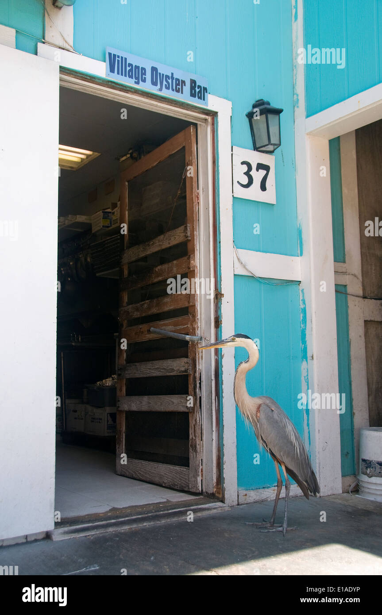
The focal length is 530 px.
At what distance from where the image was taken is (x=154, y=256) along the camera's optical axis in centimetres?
467

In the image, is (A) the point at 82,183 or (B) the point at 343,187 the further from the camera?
(A) the point at 82,183

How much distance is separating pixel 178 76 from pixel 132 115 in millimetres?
1337

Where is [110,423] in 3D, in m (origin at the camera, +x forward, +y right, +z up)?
(6.38, -0.97, -1.40)

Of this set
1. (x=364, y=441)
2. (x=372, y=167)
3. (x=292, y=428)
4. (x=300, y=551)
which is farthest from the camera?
(x=372, y=167)

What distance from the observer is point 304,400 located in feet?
14.3

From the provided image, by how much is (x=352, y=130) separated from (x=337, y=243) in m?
0.98

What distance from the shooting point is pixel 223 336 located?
3.89 m

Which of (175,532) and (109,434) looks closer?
(175,532)

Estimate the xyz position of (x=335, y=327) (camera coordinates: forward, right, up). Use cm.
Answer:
(449, 123, -17)

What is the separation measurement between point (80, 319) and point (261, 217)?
4.05 metres

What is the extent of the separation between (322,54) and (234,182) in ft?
4.68

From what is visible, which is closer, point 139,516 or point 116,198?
point 139,516

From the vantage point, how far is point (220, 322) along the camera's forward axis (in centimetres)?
391

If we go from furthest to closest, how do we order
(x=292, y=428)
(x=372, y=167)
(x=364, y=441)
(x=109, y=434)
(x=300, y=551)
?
(x=109, y=434) > (x=372, y=167) > (x=364, y=441) > (x=292, y=428) > (x=300, y=551)

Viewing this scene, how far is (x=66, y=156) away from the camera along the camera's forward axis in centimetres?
638

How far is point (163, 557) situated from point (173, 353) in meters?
1.91

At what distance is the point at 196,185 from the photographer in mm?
4223

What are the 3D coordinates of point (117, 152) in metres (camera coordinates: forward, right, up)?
(6.15, -0.85, 1.80)

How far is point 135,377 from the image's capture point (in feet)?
15.5

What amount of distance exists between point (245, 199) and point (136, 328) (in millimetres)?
1514

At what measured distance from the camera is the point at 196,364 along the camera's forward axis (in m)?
4.05
